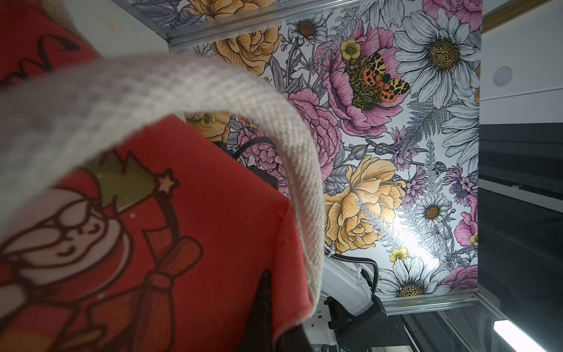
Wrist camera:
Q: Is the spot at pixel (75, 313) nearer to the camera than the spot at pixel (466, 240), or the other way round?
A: spot at pixel (75, 313)
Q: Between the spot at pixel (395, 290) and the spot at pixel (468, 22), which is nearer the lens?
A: spot at pixel (468, 22)
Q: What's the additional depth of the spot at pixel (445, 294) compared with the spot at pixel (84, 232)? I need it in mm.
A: 719
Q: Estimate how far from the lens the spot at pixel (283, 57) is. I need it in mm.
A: 654
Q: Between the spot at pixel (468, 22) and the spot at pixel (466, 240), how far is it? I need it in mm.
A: 705
